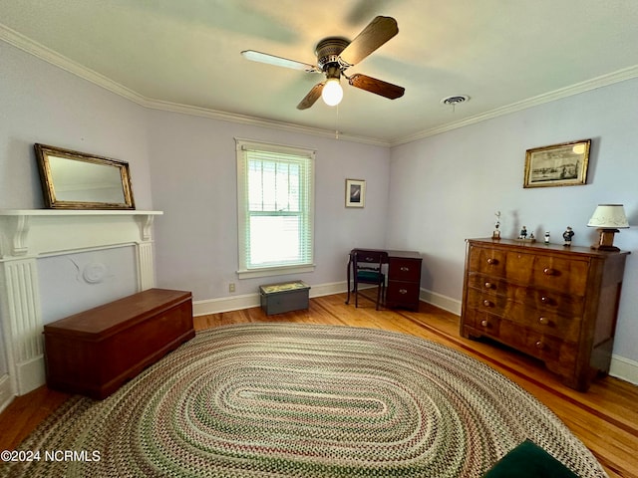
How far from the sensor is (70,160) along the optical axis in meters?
1.93

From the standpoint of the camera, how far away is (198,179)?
9.47 feet

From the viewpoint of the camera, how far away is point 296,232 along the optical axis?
11.6 feet

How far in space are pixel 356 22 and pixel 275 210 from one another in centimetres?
222

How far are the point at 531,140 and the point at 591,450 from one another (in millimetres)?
2477

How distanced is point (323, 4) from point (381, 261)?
2611 millimetres

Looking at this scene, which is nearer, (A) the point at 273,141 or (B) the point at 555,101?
(B) the point at 555,101

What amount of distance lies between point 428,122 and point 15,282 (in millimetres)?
4091

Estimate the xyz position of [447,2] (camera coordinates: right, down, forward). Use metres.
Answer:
(0.68, -1.25, 1.33)

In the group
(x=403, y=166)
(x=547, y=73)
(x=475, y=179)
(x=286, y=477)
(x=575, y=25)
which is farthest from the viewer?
(x=403, y=166)

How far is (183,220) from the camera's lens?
2871 mm

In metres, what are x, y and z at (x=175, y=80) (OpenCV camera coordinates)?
(-1.24, -1.37, 2.17)

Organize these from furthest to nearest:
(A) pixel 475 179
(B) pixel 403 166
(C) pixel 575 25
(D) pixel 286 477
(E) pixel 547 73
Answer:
(B) pixel 403 166 > (A) pixel 475 179 > (E) pixel 547 73 > (C) pixel 575 25 > (D) pixel 286 477

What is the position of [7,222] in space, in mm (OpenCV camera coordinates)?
(-1972, -104, 1586)

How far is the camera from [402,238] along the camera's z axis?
398 centimetres

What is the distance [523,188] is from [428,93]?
1.39 metres

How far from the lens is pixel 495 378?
1942 mm

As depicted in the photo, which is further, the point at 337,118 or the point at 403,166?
the point at 403,166

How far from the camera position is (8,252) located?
161 centimetres

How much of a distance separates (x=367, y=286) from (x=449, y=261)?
1.35 m

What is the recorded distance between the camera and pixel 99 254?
2.17 metres

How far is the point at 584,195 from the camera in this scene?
217cm

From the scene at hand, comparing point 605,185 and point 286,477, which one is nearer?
point 286,477
